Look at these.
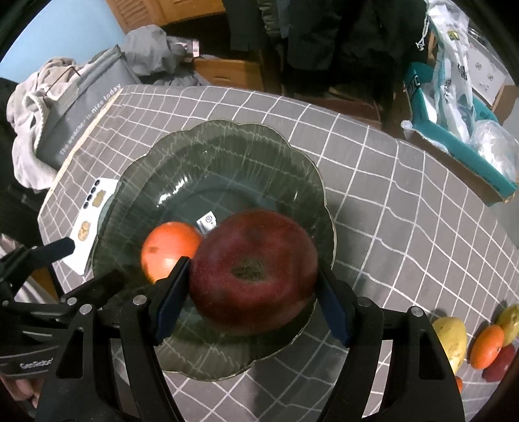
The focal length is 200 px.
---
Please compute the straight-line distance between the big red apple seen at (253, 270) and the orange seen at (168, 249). Straight line: 9.7 centimeters.
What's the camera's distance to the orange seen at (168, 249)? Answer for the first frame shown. Roughly 14.9 centimeters.
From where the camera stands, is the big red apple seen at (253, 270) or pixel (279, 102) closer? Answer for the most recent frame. That's the big red apple seen at (253, 270).
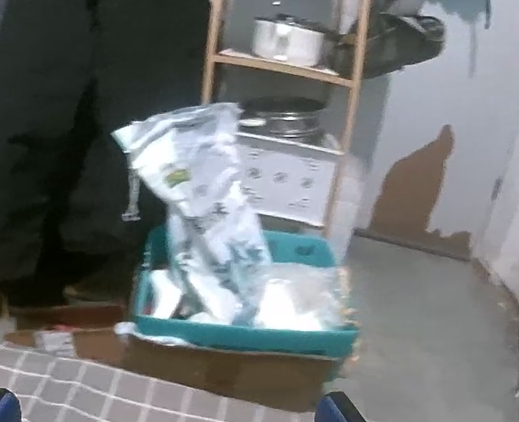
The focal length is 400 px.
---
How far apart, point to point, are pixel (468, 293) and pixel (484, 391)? They're about 56.2 centimeters apart.
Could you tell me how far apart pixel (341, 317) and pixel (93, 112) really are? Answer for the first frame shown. I'd say 57.2 centimeters.
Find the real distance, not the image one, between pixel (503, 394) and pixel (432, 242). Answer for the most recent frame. The distance is about 85.6 centimeters.
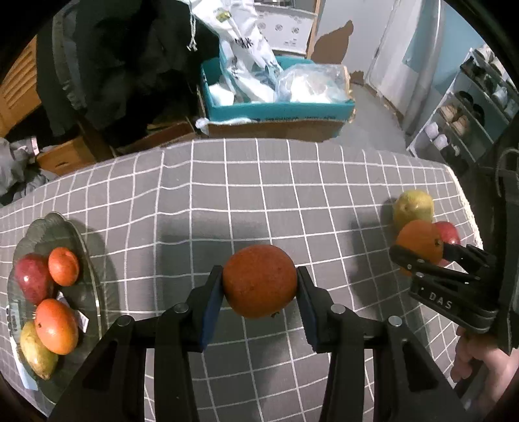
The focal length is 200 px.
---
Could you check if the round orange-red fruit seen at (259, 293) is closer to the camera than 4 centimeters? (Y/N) N
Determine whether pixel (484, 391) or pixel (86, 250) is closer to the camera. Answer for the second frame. Pixel (86, 250).
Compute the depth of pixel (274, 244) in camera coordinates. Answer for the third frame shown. It's about 20.6 centimeters away.
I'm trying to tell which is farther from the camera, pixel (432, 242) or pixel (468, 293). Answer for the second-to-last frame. I'd go with pixel (432, 242).
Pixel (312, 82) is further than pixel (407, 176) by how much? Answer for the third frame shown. Pixel (312, 82) is 10.7 centimeters farther back.
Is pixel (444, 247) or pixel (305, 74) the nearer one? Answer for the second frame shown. Closer: pixel (305, 74)
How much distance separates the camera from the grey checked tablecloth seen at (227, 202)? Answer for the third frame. About 21.1 centimeters from the camera.
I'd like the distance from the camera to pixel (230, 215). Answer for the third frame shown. That's 20.5 centimeters.
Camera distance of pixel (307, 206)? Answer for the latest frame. I'd say 23.2 centimeters.
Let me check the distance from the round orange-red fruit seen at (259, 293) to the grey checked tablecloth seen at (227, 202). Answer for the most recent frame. Looks like 13.5 centimeters.
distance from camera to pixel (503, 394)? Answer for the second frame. Pixel (503, 394) sits about 103.0 centimeters away.
